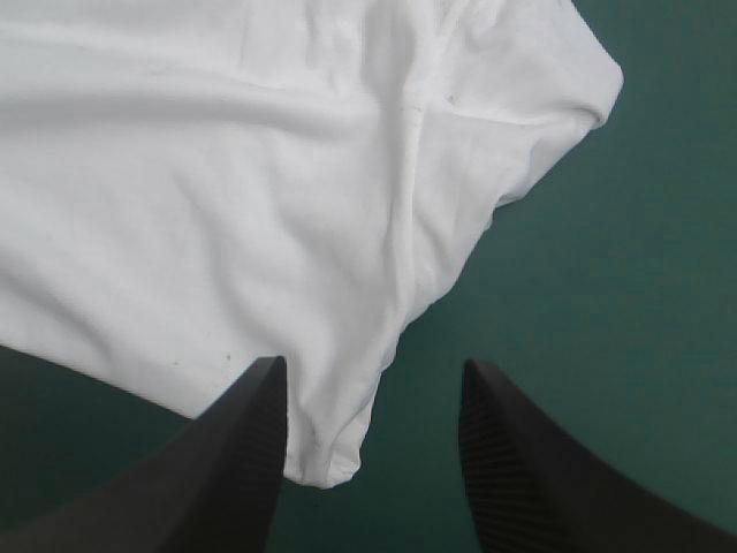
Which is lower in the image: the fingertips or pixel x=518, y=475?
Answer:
Pixel x=518, y=475.
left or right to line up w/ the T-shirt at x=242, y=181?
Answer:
Left.
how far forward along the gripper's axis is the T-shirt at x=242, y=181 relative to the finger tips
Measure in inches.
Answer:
About 7.4 inches.
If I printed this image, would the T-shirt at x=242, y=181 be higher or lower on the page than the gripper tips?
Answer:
Higher.
